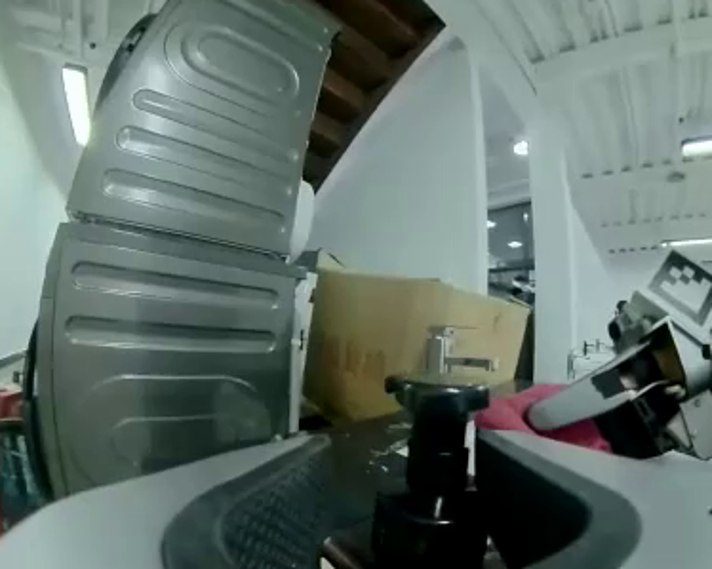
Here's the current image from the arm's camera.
**Question:** What distance separates the spot at (261, 328) from the camera? Measure in inches.
**Answer:** 24.6 inches.

**Question:** What is the depth value of the spot at (648, 168)? Measure in inches.
**Answer:** 82.4 inches.

**Question:** Is the spot at (360, 370) at a shallower depth than the spot at (433, 33)?
**Answer:** Yes.

**Question:** So how far away from us is the spot at (282, 415) in this picture? Measure in inches.
**Answer:** 25.0 inches.

**Question:** camera to the spot at (615, 179) distance pls
Measure in inches.
**Answer:** 96.9 inches.

**Question:** I'd like the distance from the camera to the spot at (381, 453). Measure in inches.
**Answer:** 13.0 inches.

